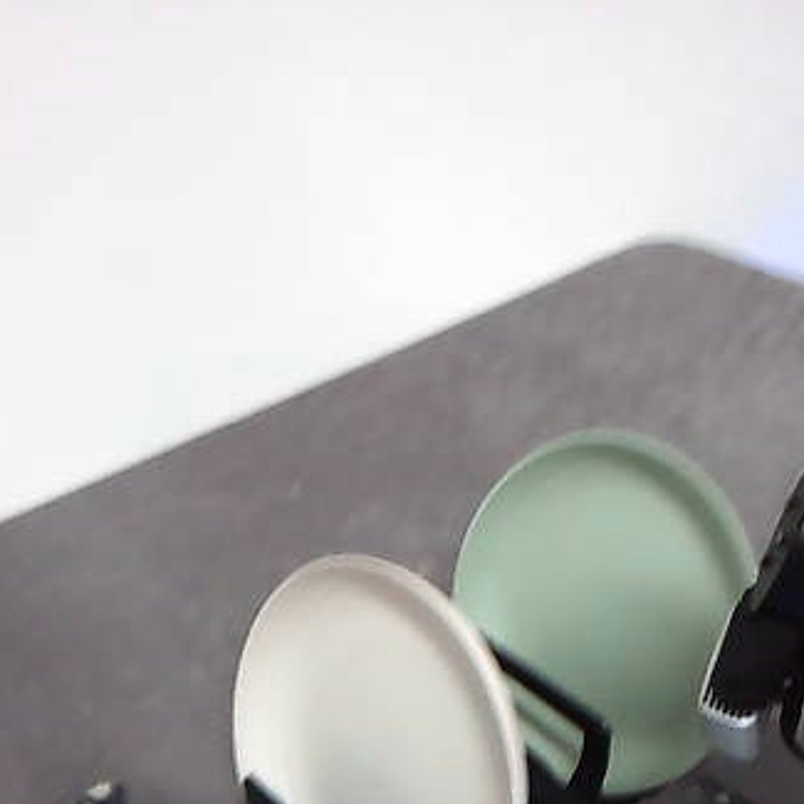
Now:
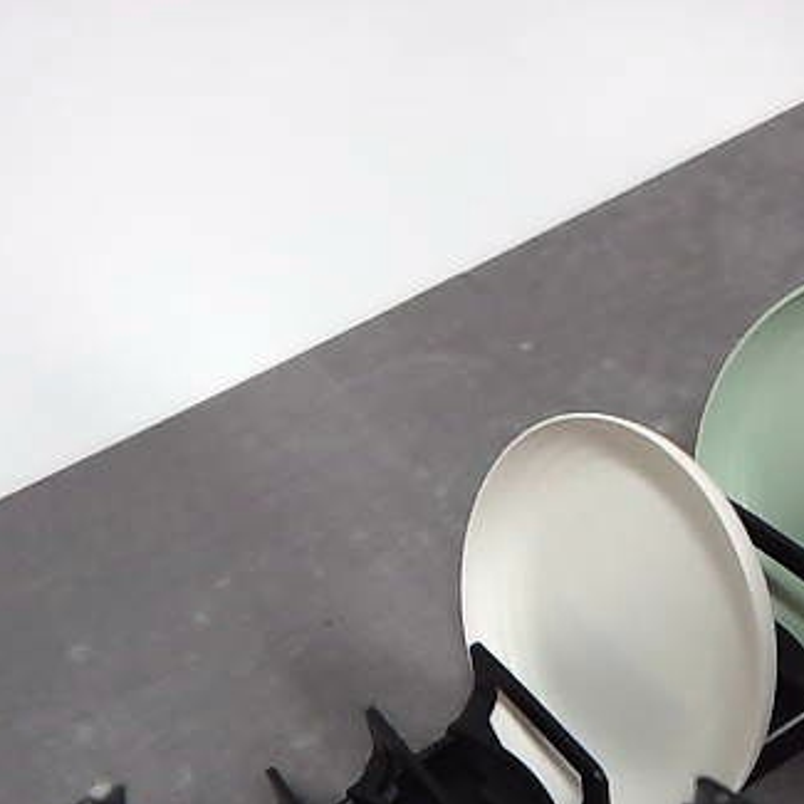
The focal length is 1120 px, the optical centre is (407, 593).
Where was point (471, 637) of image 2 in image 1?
[243, 770]
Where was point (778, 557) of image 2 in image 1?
[528, 687]
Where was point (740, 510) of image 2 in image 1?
[493, 645]
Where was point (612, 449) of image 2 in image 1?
[377, 588]
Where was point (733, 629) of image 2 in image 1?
[488, 756]
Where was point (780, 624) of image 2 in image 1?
[530, 750]
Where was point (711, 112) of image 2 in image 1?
[460, 289]
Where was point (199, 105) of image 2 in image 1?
out of view
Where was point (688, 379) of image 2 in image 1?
[446, 524]
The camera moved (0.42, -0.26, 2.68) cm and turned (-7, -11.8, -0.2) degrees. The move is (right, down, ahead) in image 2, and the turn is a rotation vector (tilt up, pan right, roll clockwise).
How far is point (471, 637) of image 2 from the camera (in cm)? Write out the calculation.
Same point in image 1: (243, 770)
Lens distortion: small
Without the rotation = (243, 770) rotated by (7, 11.8, 0.2) degrees = (475, 630)
Shift in y = 630 - 637 = -7 px, too small to triangulate
Estimated depth ≈ 58.3 cm
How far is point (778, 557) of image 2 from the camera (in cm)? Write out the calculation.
Same point in image 1: (528, 687)
Lens distortion: small
Without the rotation = (528, 687) rotated by (7, 11.8, 0.2) degrees = (770, 551)
Shift in x = 770 - 778 = -8 px, too small to triangulate
Estimated depth ≈ 58.3 cm
